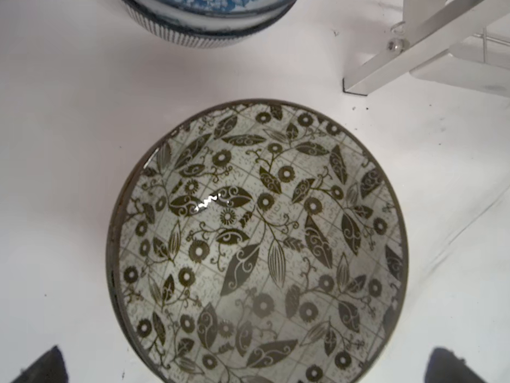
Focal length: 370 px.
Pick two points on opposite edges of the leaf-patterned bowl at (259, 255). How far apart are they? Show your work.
True size ≈ 11.3 cm
Edge pixels: (154, 146), (363, 373)
Apparent size = √((363 - 154)² + (373 - 146)²) = 309 px
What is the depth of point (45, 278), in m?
0.181
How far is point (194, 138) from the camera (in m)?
0.154
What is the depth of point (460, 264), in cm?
26.5
